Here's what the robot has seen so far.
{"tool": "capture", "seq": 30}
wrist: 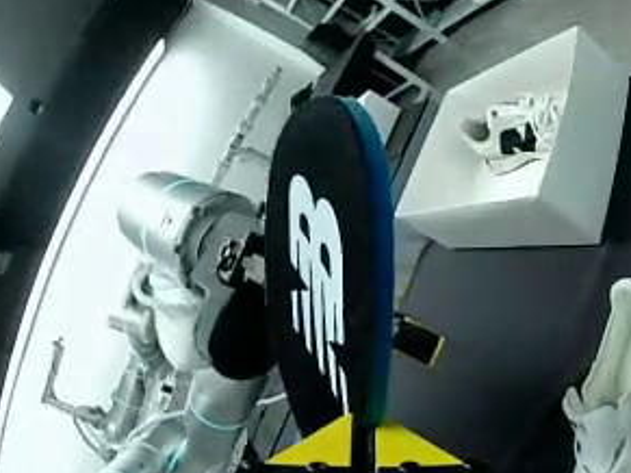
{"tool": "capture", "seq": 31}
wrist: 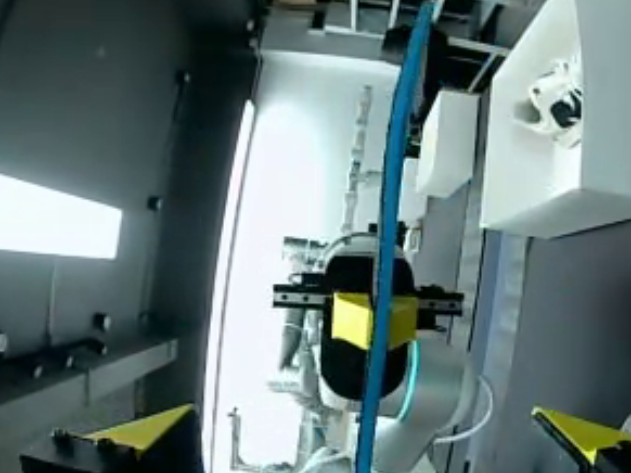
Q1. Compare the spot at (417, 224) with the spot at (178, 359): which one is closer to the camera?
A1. The spot at (417, 224)

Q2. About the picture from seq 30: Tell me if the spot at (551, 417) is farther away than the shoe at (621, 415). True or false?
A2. True

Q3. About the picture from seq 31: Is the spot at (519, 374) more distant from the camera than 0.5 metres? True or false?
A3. True

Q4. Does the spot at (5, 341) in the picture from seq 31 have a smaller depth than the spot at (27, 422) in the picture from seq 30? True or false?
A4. True

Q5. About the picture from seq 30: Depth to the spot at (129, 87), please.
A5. 4.36 metres

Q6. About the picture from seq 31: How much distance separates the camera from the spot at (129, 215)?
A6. 4.37 metres

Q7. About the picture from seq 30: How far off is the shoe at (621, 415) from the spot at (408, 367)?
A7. 0.55 metres

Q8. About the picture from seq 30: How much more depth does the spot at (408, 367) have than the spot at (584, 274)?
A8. 0.29 metres

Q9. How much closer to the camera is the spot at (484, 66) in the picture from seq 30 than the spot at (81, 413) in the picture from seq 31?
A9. 0.66 metres

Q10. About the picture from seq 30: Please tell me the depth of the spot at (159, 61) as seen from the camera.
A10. 4.57 metres

